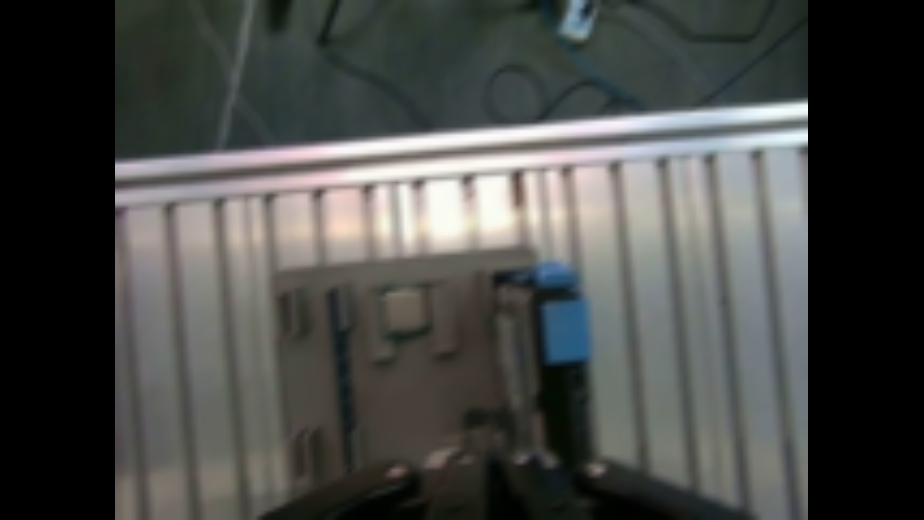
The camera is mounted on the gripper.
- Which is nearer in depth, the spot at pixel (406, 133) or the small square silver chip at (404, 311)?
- The small square silver chip at (404, 311).
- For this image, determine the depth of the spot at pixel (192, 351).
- 33.9 centimeters.
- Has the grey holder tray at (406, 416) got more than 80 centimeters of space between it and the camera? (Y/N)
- N.
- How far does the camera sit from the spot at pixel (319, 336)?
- 33.1 centimeters.
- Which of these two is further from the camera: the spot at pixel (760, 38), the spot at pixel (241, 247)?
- The spot at pixel (760, 38).
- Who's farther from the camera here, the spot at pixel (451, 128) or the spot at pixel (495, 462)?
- The spot at pixel (451, 128).
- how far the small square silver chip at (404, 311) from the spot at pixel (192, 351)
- 17.5 centimeters.
